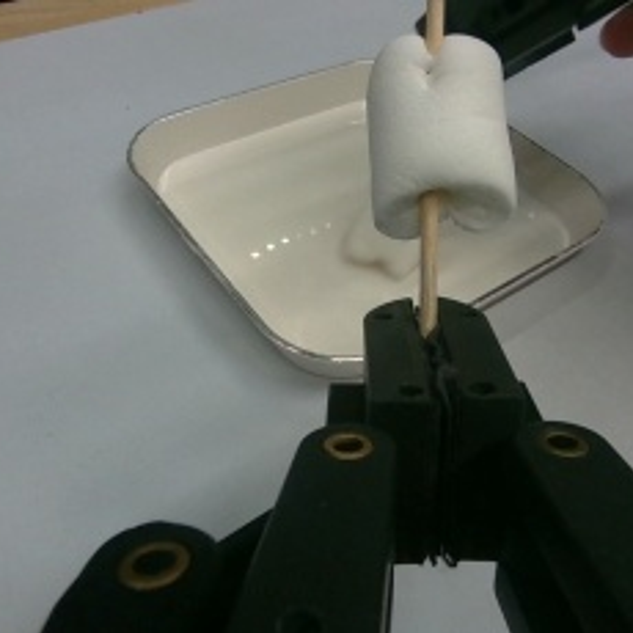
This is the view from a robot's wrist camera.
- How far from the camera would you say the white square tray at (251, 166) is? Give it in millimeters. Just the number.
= 261
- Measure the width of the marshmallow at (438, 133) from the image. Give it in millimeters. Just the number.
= 29
